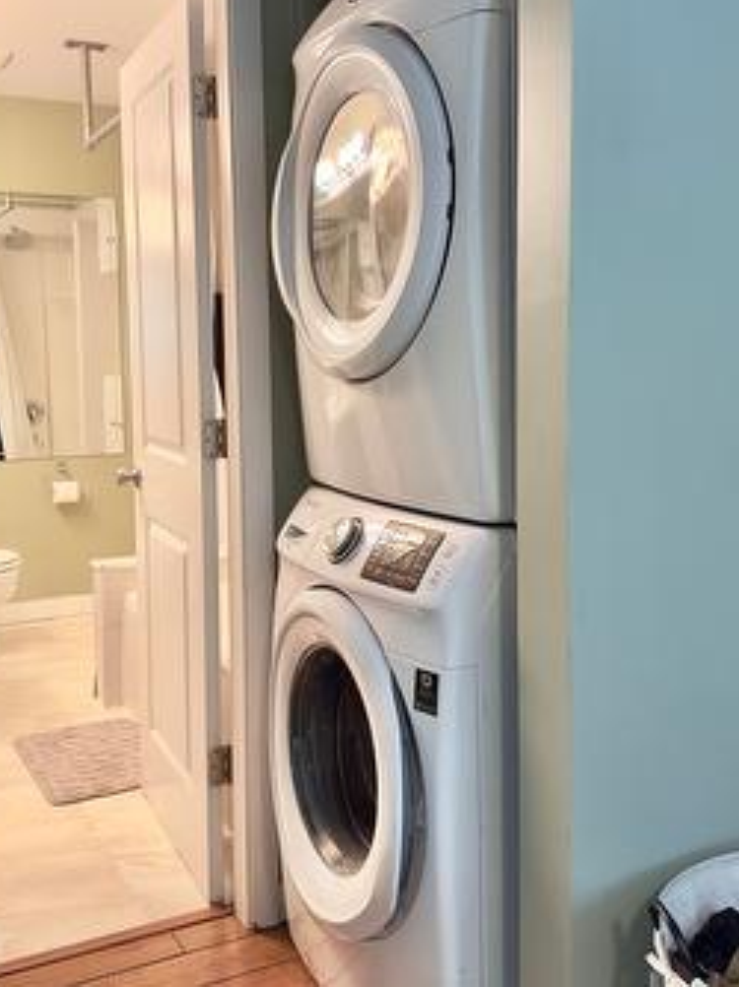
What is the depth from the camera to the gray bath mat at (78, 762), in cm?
297.4
